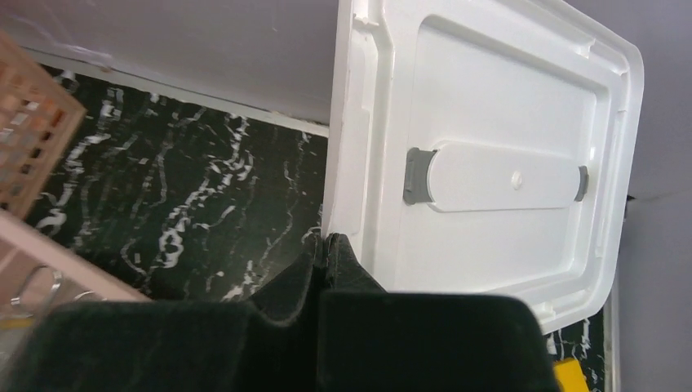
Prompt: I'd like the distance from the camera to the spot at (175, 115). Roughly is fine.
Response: about 17 inches

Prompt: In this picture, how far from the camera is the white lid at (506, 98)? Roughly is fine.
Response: about 7 inches

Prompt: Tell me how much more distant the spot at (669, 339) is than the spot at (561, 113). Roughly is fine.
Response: about 8 inches

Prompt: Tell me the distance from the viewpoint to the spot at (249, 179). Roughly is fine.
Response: about 17 inches

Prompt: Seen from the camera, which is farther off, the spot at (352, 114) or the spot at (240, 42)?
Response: the spot at (240, 42)

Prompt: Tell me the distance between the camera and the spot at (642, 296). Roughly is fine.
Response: about 17 inches

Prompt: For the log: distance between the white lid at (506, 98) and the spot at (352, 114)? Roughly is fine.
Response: about 4 inches

